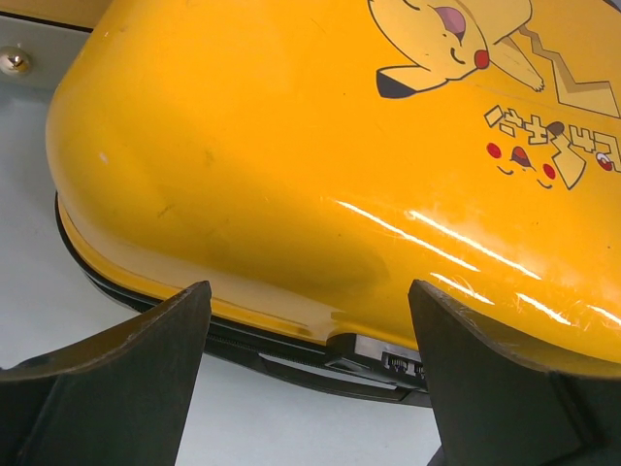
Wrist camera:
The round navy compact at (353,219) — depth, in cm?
not found
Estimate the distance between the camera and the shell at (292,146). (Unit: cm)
about 15 centimeters
